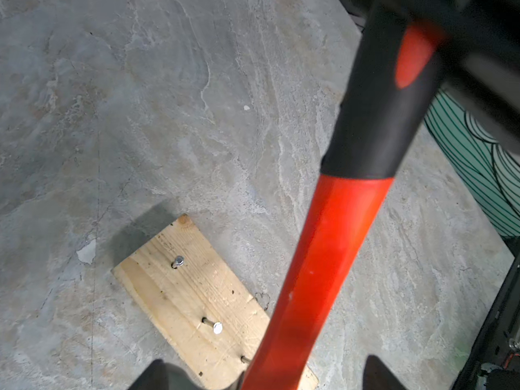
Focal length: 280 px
Looking at this picture, how long is the wooden board?
Answer:
Best guess, 0.126 meters.
Find the depth of the wooden board.
Answer:
0.244 meters.
